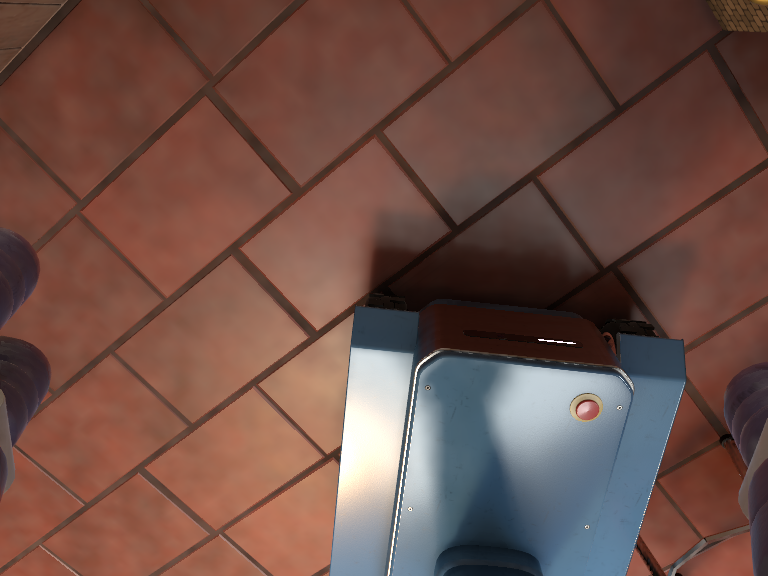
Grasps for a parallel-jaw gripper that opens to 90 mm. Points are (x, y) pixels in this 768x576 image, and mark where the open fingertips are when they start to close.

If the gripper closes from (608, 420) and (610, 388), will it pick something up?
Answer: No

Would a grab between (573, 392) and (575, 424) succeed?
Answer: No

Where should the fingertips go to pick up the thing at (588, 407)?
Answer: [[568, 414], [603, 399]]

